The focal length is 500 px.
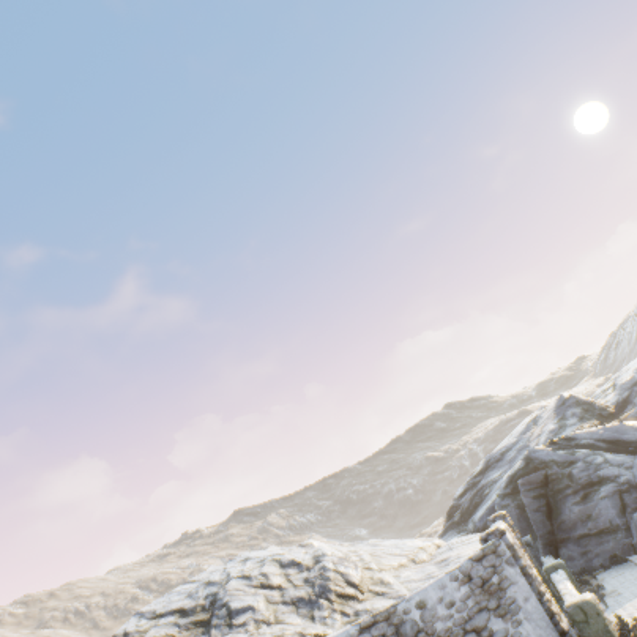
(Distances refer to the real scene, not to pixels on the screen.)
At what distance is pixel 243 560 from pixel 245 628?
7606 millimetres

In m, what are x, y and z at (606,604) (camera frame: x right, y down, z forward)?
(8.06, 8.08, 14.62)

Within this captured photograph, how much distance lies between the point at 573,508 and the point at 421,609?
1181 centimetres

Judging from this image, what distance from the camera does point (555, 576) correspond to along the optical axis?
16398mm

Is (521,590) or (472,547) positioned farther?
(472,547)

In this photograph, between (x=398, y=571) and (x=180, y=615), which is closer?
(x=180, y=615)

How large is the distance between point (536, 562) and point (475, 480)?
12.6m

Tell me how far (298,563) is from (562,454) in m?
11.9

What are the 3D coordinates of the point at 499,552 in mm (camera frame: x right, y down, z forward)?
(4371, 5738, 12567)

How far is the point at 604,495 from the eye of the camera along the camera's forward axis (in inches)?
755

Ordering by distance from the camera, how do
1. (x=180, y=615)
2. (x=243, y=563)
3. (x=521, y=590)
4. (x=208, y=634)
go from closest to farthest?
(x=521, y=590)
(x=208, y=634)
(x=180, y=615)
(x=243, y=563)

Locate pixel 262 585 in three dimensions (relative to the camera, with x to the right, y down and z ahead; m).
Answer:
(-2.21, 10.32, 19.52)

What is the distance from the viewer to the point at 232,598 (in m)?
18.3

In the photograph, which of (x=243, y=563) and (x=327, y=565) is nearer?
(x=327, y=565)

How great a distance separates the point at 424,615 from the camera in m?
11.4

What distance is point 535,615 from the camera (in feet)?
39.3

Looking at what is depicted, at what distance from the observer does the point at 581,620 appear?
11.7 meters

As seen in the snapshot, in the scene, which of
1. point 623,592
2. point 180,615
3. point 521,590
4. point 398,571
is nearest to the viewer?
point 521,590

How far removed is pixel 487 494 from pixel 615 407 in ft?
30.2

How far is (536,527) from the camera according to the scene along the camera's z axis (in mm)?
21350

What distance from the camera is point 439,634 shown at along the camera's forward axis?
11.3 metres

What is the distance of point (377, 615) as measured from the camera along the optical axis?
11229mm

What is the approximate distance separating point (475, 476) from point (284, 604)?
17.7 meters
